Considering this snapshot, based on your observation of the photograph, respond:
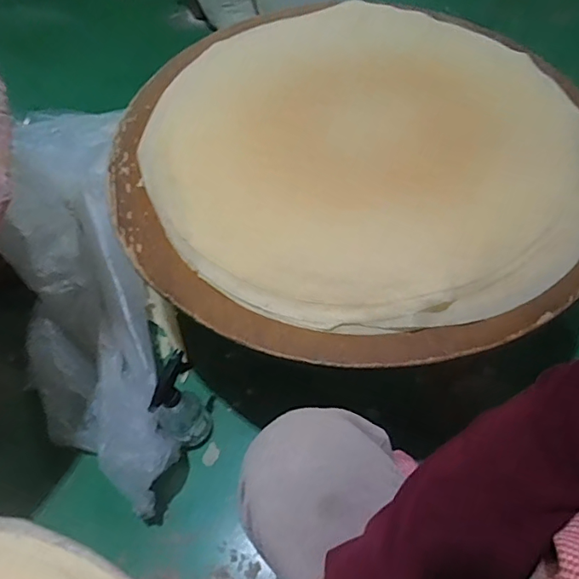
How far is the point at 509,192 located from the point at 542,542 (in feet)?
1.60

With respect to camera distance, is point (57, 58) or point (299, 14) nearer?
point (299, 14)

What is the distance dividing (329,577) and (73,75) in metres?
2.22

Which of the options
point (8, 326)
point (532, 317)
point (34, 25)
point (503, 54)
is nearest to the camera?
point (532, 317)

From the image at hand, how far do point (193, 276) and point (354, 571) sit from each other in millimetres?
405

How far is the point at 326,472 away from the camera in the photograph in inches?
14.62

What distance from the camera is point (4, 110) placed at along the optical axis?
1.999 ft

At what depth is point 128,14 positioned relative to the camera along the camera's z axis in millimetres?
1816

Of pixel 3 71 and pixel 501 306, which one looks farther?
pixel 3 71

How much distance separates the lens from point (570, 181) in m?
0.65

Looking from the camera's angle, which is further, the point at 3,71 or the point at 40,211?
the point at 3,71

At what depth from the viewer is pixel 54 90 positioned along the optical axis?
2.05 metres

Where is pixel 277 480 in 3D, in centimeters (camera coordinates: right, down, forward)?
(-0.9, 14.8, 37.8)

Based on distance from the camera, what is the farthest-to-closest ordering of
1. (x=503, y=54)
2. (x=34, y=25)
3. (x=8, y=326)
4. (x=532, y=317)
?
(x=34, y=25) > (x=8, y=326) > (x=503, y=54) > (x=532, y=317)

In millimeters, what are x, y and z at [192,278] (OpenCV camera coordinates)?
(-123, -14, 618)

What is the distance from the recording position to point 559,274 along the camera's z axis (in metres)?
0.58

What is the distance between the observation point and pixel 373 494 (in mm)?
380

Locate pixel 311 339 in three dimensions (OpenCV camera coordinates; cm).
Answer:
(2.6, 5.8, 56.0)

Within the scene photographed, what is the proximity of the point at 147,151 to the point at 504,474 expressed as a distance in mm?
672

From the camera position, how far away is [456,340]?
54.8 centimetres

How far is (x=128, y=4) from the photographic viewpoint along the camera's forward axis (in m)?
1.79

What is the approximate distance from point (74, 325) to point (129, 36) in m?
1.48

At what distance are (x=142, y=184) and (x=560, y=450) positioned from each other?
633 mm
